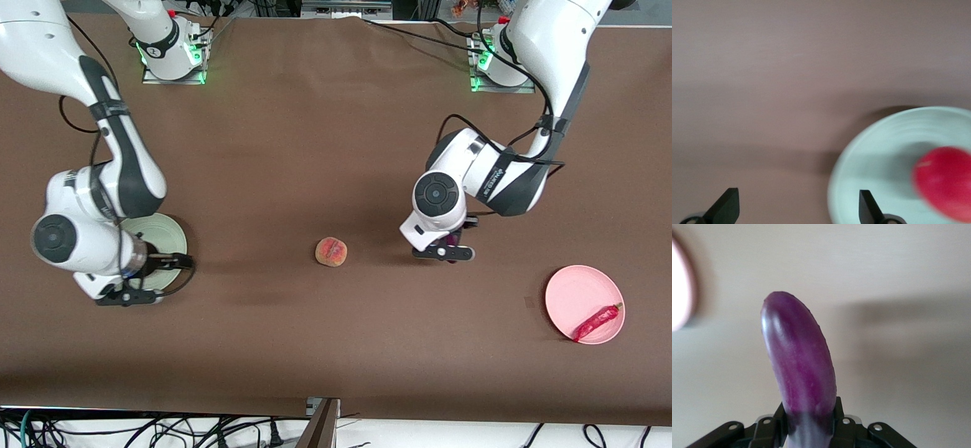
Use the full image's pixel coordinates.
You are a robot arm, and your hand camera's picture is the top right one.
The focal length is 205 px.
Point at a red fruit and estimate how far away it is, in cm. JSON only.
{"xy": [948, 183], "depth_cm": 20.6}
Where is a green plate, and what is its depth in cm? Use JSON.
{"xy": [876, 155], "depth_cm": 26.6}
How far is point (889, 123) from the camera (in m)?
0.251
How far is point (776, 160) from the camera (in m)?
0.288
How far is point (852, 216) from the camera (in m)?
0.281
